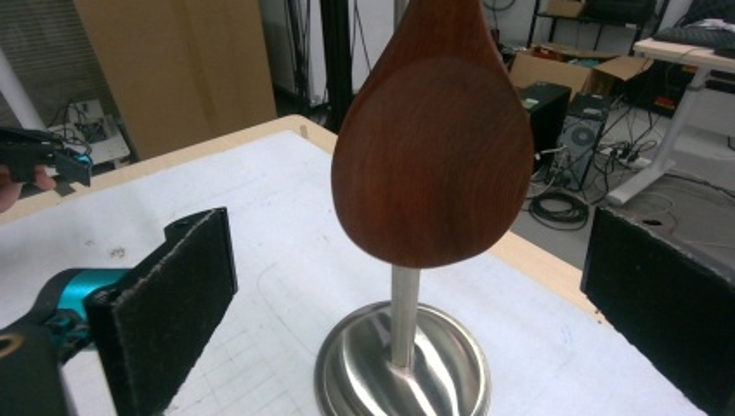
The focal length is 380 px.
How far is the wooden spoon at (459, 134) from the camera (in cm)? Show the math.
Real size: about 6.5 cm
Edge pixels: (340, 134), (529, 134)
Apparent size = 529 - 340 = 189 px
Distance = focal length * real size / apparent size = 380 * 6.5 / 189 = 13.1 cm
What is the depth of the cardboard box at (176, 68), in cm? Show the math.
Real size: about 72.1 cm
Edge pixels: (108, 79), (265, 54)
Apparent size = sqrt((265 - 108)^2 + (79 - 54)^2) = 159 px
Distance = focal length * real size / apparent size = 380 * 72.1 / 159 = 172.3 cm
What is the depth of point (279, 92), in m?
2.492
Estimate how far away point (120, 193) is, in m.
0.568
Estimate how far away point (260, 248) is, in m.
0.457
